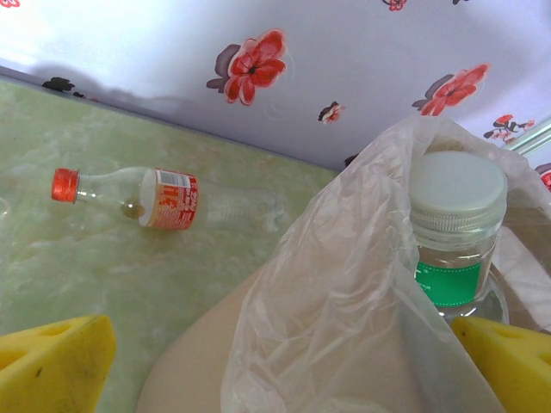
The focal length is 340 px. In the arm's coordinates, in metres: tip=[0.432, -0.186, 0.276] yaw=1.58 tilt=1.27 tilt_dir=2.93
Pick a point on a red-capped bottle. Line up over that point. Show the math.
Red-capped bottle: pixel (142, 196)
Spot straight below the gripper: below the image
Gap right in the image ≈ -0.023 m
Gap up in the image ≈ 0.187 m
Image right, in the arm's axes = (cos(yaw), sin(yaw)) = (cos(1.58), sin(1.58)) = (-0.009, 1.000)
Image up, in the arm's axes = (-sin(yaw), cos(yaw)) = (-1.000, -0.009)
Move = gap right × image right + gap up × image up = -0.023 × (-0.009, 1.000) + 0.187 × (-1.000, -0.009) = (-0.187, -0.025) m
Target = tip + move = (0.432, -0.186) + (-0.187, -0.025) = (0.245, -0.211) m
Distance to move = √((-0.187)² + (-0.025)²) = 0.189 m
Lined up before the move (within 0.02 m)? 0.189 ≥ 0.02, so no
